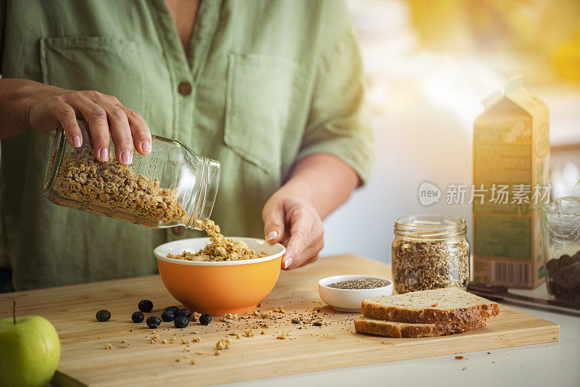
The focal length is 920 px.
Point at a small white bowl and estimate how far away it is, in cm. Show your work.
Position in the image: (350, 294)
Edges: (320, 294), (392, 290)
Span in the image = √((392 - 320)² + (294 - 290)²) = 72 px
True span ≈ 7.6 cm
Distance = focal length × true span / span in the image = 920 × 7.6 / 72 = 97.1 cm
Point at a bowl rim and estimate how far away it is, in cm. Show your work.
Position in the image: (218, 262)
Edges: (154, 255), (285, 252)
Span in the image = √((285 - 154)² + (255 - 252)²) = 131 px
True span ≈ 13.8 cm
Distance = focal length × true span / span in the image = 920 × 13.8 / 131 = 96.9 cm
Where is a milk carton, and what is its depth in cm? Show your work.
Position in the image: (510, 188)
Edges: (506, 285), (516, 76)
Span in the image = √((516 - 506)² + (285 - 76)²) = 209 px
True span ≈ 24.6 cm
Distance = focal length × true span / span in the image = 920 × 24.6 / 209 = 108.3 cm
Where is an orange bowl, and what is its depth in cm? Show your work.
Position in the image: (220, 277)
Edges: (162, 276), (276, 277)
Span in the image = √((276 - 162)² + (277 - 276)²) = 114 px
True span ≈ 11.9 cm
Distance = focal length × true span / span in the image = 920 × 11.9 / 114 = 96.0 cm
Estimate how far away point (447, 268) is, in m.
1.005
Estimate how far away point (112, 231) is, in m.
1.158
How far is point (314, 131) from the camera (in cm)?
128.7
